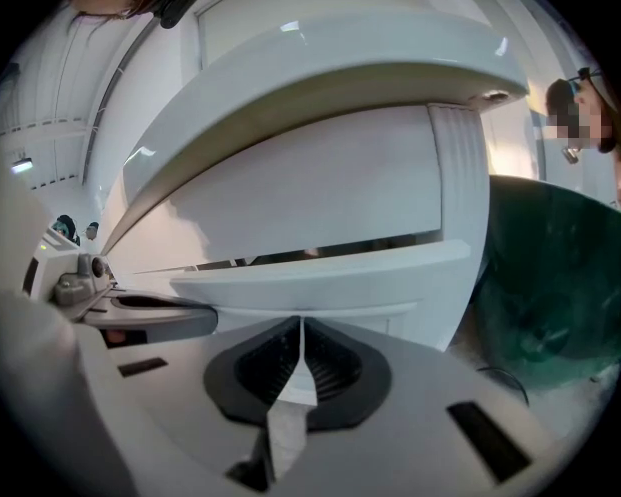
How far from the camera would you say the spot at pixel 270,187 is? Report lengths in metres. A rough figure will do.
=> about 0.10 m
Tell me the distance between the camera and the spot at pixel 356,191. Report lengths in metres. A rough figure will do.
=> about 0.09 m
I need the actual distance from the spot at pixel 312,176 to the spot at pixel 416,185, not the on-screen one. Report lengths in metres. A rough figure will do.
=> about 0.07 m
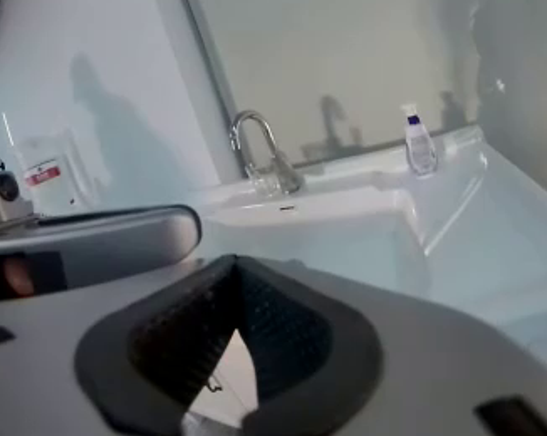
How far from the camera would you say the spot at pixel 366,96 is? Report lengths in metres. A rough figure will do.
=> about 0.66 m
Tell me the distance between the camera and the spot at pixel 86,126. Report lengths in metres. A rough figure will do.
=> about 0.95 m
I need the actual distance from the spot at pixel 349,186 to the spot at pixel 51,185, not the on-screen one. Report lengths in metres. A rough figure will do.
=> about 1.42 m
